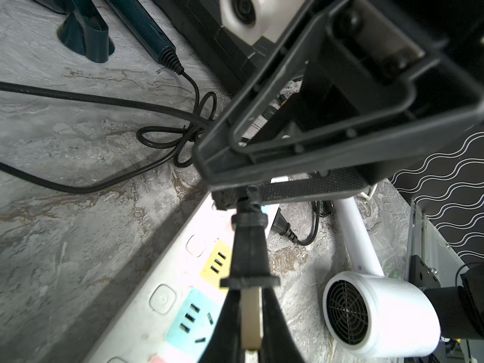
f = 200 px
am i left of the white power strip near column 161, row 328 no
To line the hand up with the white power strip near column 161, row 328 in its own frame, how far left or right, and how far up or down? 6.1 cm to the left / 6.1 cm down
